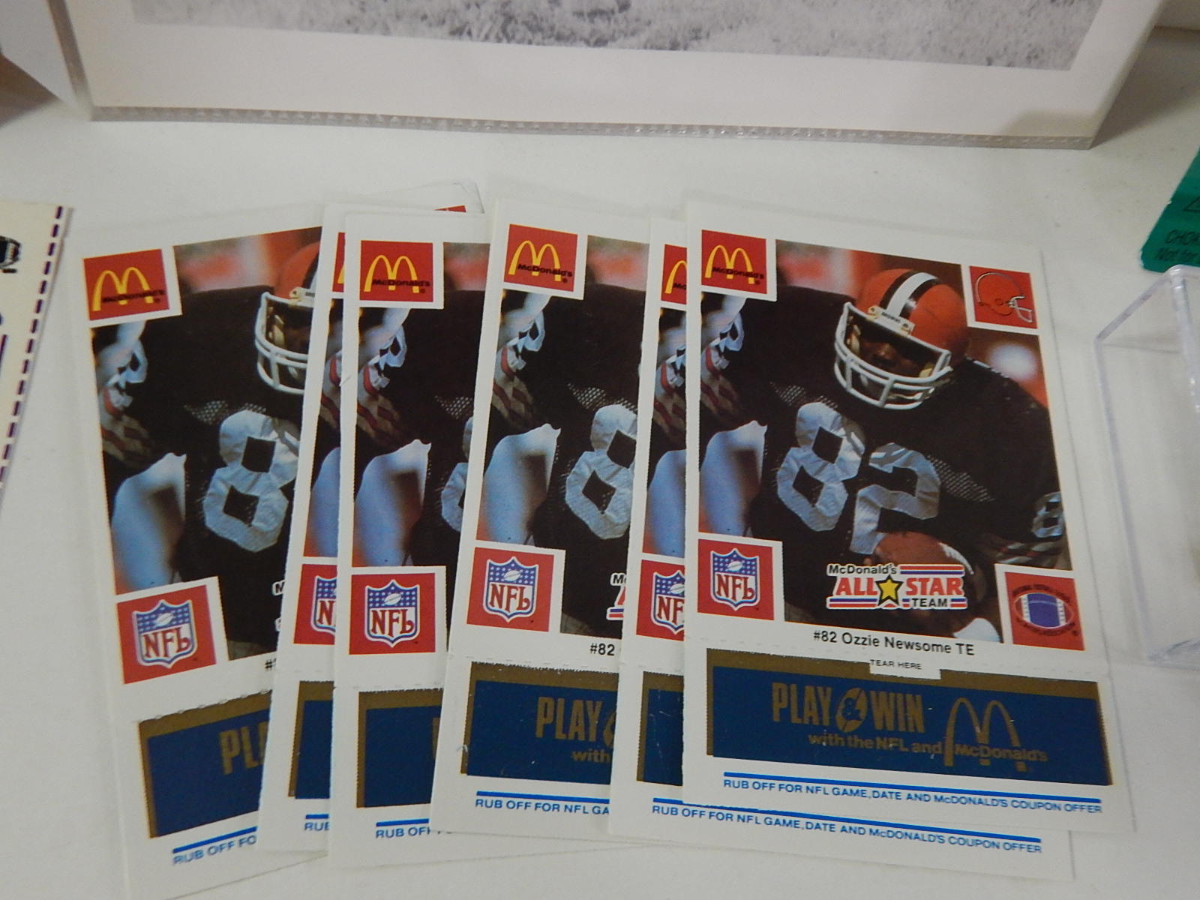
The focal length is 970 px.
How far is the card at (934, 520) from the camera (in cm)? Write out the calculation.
Opposite edges: (898, 231), (898, 821)
True size ≈ 11.1 cm
Apparent size = 821 - 231 = 590 px
Depth = focal length · true size / apparent size = 970 · 11.1 / 590 = 18.2 cm
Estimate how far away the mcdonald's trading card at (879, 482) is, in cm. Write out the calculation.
Opposite edges: (899, 232), (899, 820)
True size ≈ 11.1 cm
Apparent size = 820 - 232 = 588 px
Depth = focal length · true size / apparent size = 970 · 11.1 / 588 = 18.3 cm
